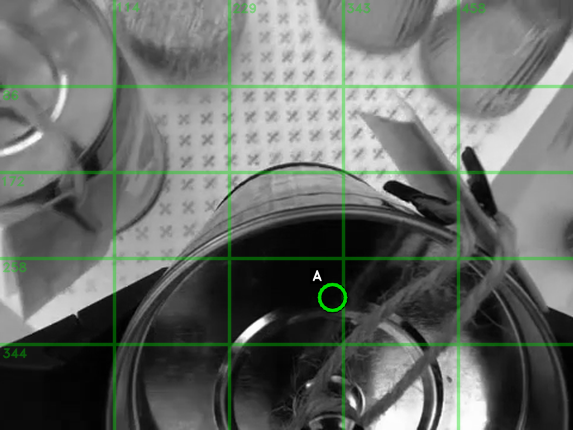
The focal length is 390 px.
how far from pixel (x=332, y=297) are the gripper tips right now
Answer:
3.4cm
